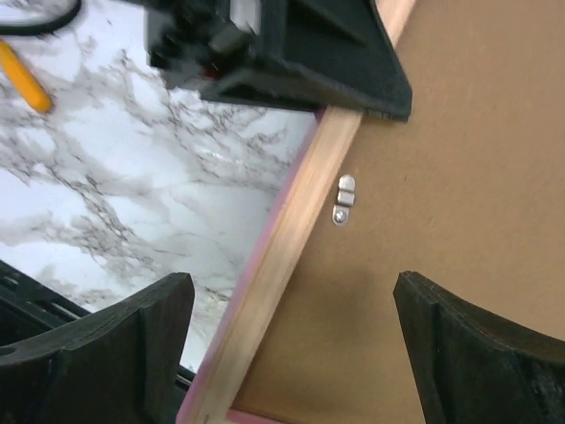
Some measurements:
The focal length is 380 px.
The forward offset of the yellow screwdriver at x=31, y=90 from the gripper's fingertips along the approach axis is 23cm.
Along the tool axis, the small metal clip at x=346, y=196 sits beyond the tool tip by 4cm.
To bring the tool in line with the small metal clip at x=346, y=196, nudge it right.
